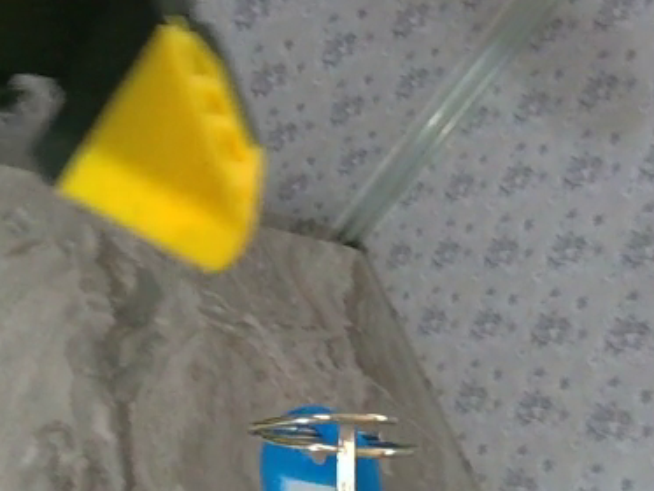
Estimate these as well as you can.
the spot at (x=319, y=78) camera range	81 centimetres.
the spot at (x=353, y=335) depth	81 centimetres.
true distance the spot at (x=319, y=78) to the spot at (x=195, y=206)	66 centimetres.
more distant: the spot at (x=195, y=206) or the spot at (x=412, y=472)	The spot at (x=412, y=472).
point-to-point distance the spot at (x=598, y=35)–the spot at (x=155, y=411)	60 centimetres.
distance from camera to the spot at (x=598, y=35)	76 centimetres.
